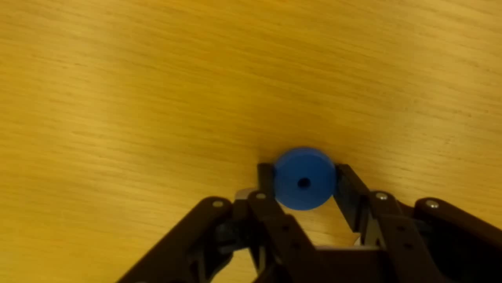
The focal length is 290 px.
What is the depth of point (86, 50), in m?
0.143
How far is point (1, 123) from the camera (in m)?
0.153
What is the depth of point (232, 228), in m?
0.115
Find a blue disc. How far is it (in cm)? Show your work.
Location: (306, 175)
Edges: (304, 147), (304, 210)
Span in pixels = 210 - 147 = 63 px
Physical span: about 3.6 cm
Depth = focal length * physical span / span in pixels = 290 * 3.6 / 63 = 16.6 cm
